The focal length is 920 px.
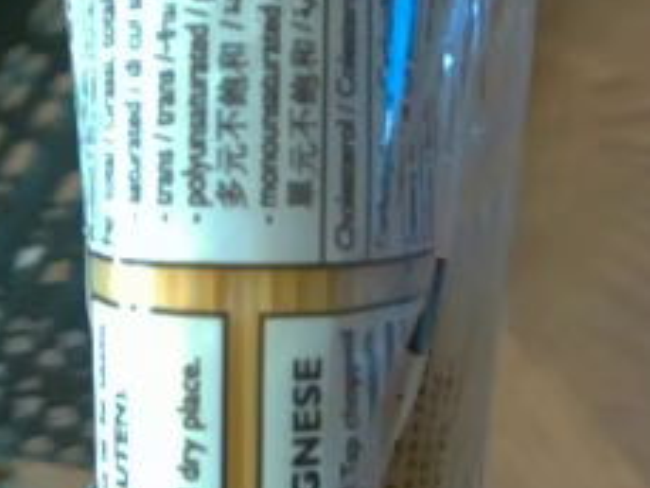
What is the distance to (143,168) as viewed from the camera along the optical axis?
0.06 metres

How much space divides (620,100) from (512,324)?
11.8 centimetres

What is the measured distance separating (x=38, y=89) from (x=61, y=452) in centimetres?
20.2

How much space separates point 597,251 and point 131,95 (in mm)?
386

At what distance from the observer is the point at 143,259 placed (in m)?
0.06

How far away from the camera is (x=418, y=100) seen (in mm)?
69

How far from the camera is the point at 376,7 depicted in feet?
0.21

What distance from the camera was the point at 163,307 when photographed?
60mm

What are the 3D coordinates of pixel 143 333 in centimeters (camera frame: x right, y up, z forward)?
(-1.2, -0.6, 6.0)

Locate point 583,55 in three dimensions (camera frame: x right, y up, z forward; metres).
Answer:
(0.130, 0.097, 0.480)

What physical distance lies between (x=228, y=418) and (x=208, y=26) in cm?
2.5

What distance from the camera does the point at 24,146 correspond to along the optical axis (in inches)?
15.09

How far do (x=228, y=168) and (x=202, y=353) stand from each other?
0.039 ft

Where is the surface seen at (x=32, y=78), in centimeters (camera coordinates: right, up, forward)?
(-12.2, 6.9, 37.1)

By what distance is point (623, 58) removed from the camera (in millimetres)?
460

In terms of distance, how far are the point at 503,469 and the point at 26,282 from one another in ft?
0.74

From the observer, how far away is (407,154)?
67 mm

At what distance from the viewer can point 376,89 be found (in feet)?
0.21
